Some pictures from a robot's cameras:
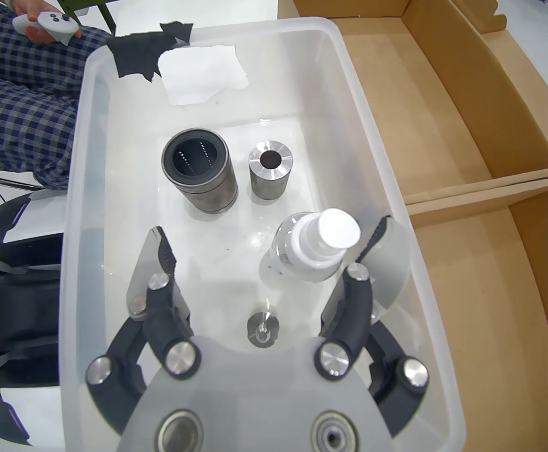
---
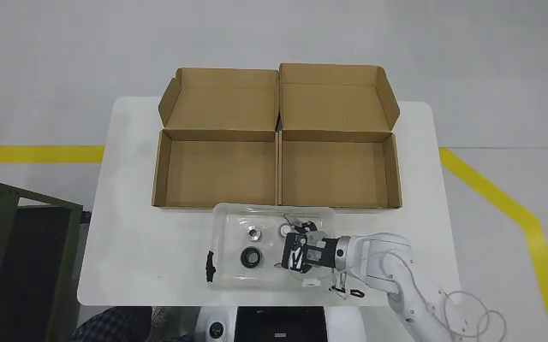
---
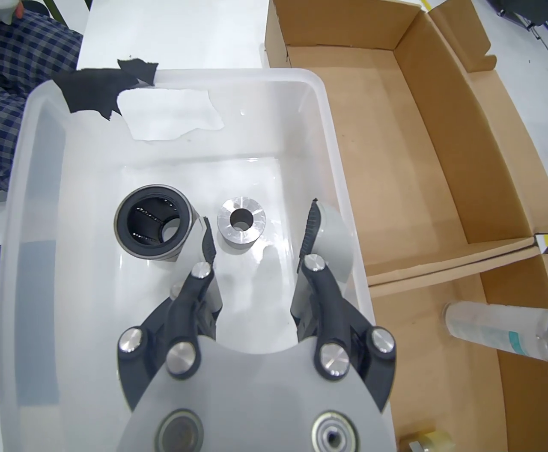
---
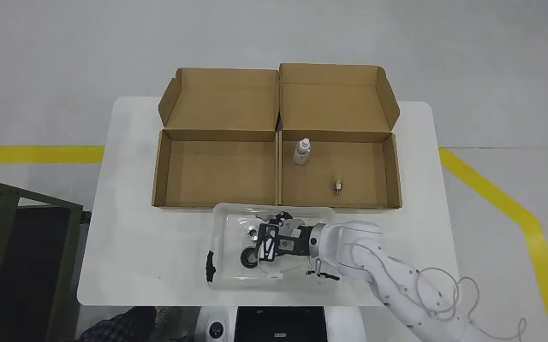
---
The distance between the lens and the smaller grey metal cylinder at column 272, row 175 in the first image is 16.9 cm.
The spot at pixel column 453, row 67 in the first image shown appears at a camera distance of 23.9 cm.
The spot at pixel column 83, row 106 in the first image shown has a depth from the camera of 13.4 cm.
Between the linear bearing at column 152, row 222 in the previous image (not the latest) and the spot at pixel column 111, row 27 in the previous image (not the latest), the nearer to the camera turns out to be the linear bearing at column 152, row 222 in the previous image (not the latest).
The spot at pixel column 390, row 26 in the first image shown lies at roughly 28.8 cm from the camera.
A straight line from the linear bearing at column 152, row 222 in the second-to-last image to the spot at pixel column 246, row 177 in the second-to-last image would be 10.2 cm long.
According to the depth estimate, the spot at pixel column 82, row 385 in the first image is 9.3 cm from the camera.
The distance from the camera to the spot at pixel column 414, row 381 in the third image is 19.1 cm.
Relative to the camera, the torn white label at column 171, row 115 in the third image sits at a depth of 17.5 cm.
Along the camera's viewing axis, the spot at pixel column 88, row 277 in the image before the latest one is 18.2 cm out.
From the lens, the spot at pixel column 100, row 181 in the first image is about 14.3 cm away.
